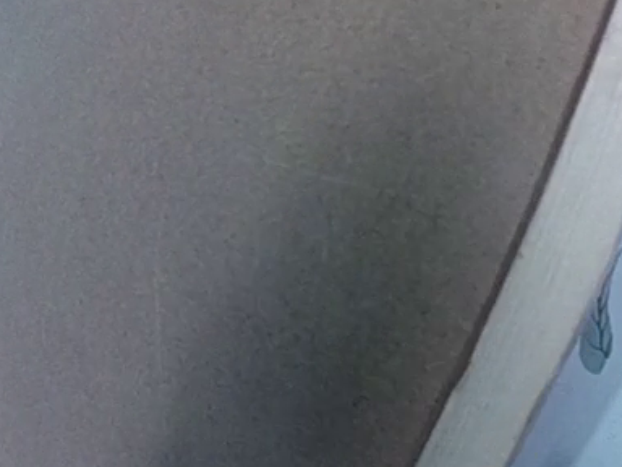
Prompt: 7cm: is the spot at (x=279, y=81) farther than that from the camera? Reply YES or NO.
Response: YES

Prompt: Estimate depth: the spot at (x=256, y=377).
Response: ~12.8cm

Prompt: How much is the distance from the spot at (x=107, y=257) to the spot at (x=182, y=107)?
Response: ~5.1cm

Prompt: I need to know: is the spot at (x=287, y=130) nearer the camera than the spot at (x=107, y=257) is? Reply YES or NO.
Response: YES

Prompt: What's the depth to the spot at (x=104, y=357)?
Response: ~16.1cm

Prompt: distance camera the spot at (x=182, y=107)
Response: ~14.9cm

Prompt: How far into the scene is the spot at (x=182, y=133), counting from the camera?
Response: ~14.8cm

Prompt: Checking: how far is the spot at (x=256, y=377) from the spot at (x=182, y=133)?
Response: ~6.8cm

